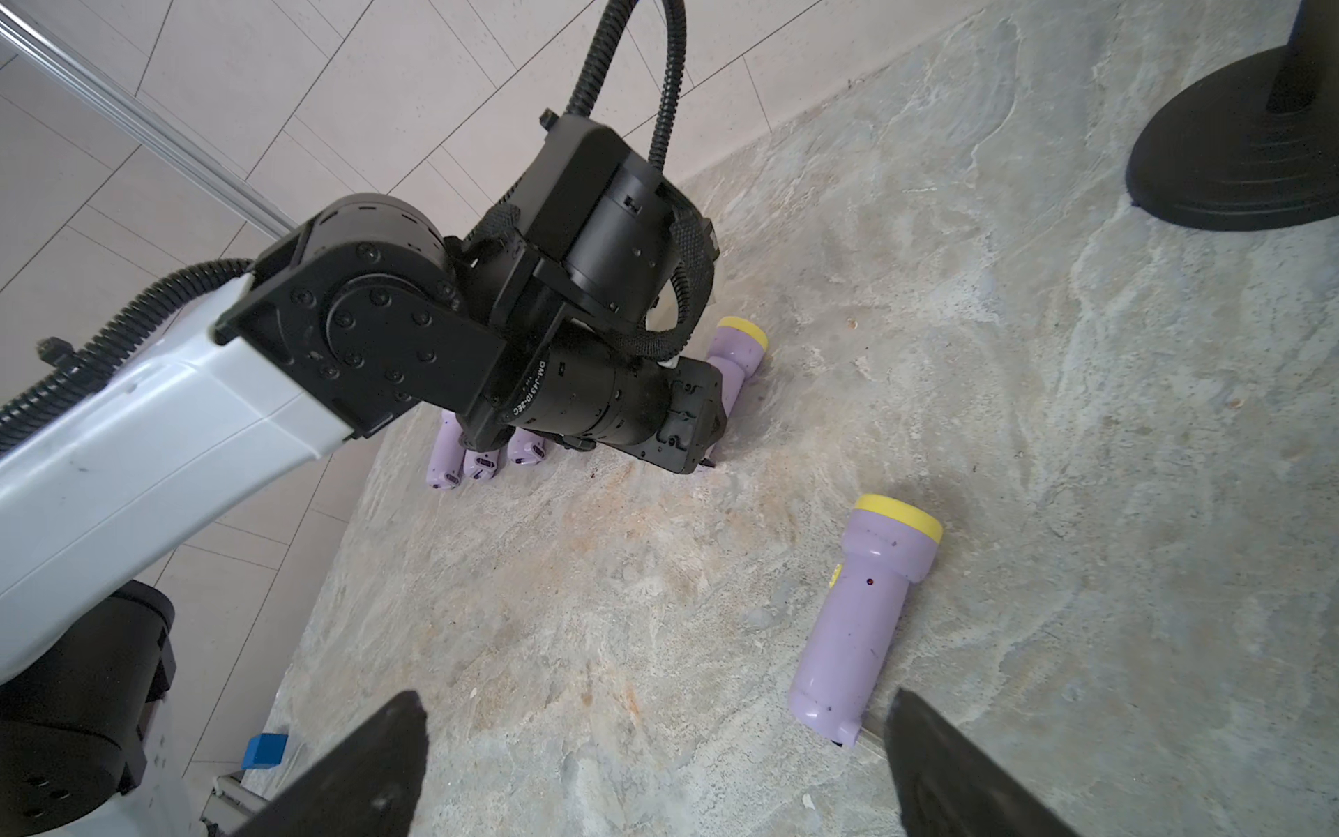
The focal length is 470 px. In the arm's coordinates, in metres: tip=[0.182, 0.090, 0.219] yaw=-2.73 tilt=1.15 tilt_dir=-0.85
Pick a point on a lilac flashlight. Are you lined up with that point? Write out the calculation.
Lilac flashlight: at (890, 542)
Where the gripper would land if lowered straight down: (884, 759)
Offset right in the image ≈ 0.033 m
Offset up in the image ≈ 0.090 m
Image right, in the arm's axes = (cos(yaw), sin(yaw)) = (cos(-2.73), sin(-2.73)) = (-0.916, -0.400)
Image up, in the arm's axes = (-sin(yaw), cos(yaw)) = (0.400, -0.916)
Move = offset right · image right + offset up · image up = 0.033 · (-0.916, -0.400) + 0.090 · (0.400, -0.916) = (0.006, -0.096) m
New position = tip + move = (0.182, 0.090) + (0.006, -0.096) = (0.188, -0.006) m
Length of the move = √(0.006² + (-0.096)²) = 0.096 m
Lined up (within 0.02 m)? 0.096 ≥ 0.02, so no
